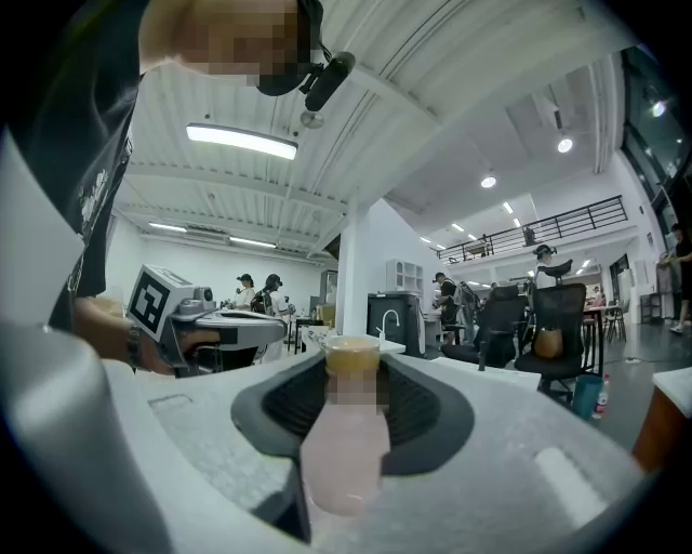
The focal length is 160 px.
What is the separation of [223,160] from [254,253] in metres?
3.45

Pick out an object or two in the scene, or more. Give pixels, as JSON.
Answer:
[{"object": "pink bottle", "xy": [347, 444]}]

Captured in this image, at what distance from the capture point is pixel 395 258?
3.71m

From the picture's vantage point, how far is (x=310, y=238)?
411.5cm

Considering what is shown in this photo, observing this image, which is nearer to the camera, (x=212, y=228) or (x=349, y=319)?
(x=349, y=319)

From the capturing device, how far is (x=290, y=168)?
1929 mm

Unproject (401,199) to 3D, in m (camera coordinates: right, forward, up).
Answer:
(2.326, 6.652, 3.277)

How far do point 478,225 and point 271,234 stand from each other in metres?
8.58

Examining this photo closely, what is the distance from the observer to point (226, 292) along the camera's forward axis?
429.7 cm

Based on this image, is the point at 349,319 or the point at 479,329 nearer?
the point at 479,329

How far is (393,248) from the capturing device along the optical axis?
3738 mm

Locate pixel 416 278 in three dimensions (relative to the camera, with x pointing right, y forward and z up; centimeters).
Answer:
(161.2, 370.8, -10.8)

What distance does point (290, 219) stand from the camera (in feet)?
10.90

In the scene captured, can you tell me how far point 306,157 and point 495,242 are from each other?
6.75 meters

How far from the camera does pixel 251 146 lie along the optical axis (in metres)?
1.22

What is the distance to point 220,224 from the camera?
3183 millimetres

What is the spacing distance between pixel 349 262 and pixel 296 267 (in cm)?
360.0

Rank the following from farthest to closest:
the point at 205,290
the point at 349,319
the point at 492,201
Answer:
the point at 492,201 → the point at 349,319 → the point at 205,290
